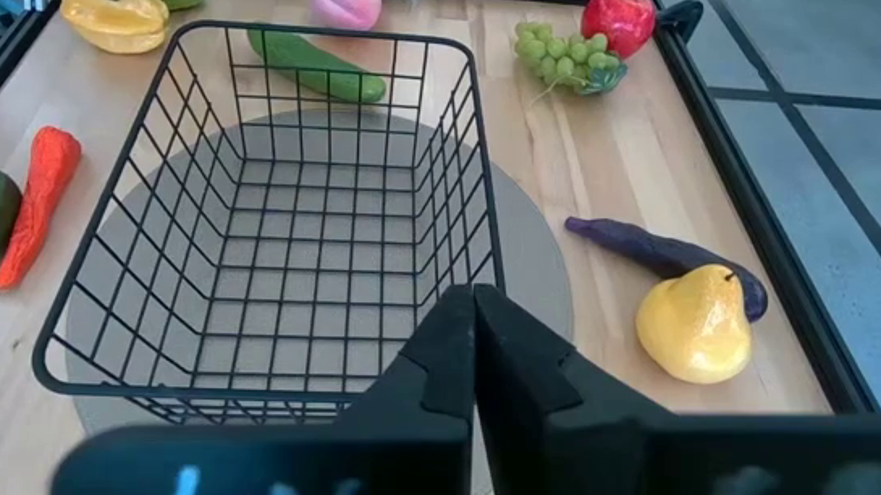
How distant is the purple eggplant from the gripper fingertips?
14.7 inches.
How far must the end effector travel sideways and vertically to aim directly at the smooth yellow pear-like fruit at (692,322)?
Right: 6.9 inches and down: 5.3 inches.
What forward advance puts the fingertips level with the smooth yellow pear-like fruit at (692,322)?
8.3 inches.
